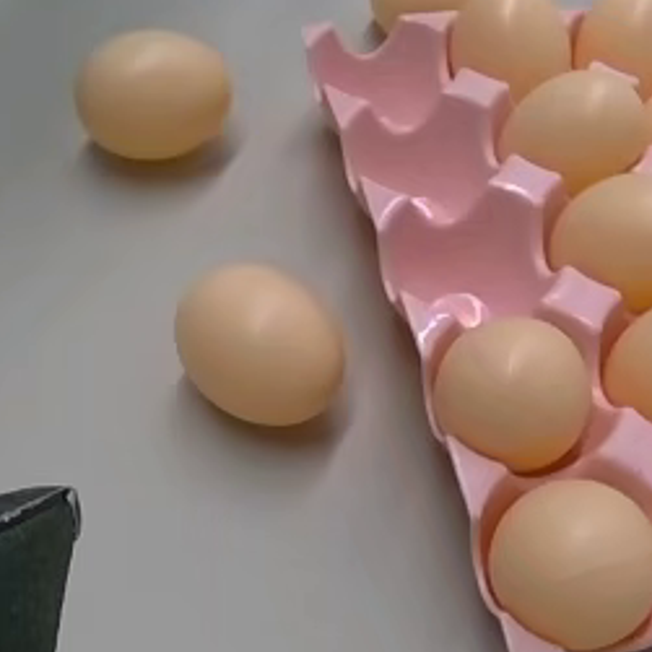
Check whether the width of the loose eggs is under 0.7 inches. Reply YES or NO. Answer: NO
Which is the closer of the two, the loose eggs or the carton? Answer: the loose eggs
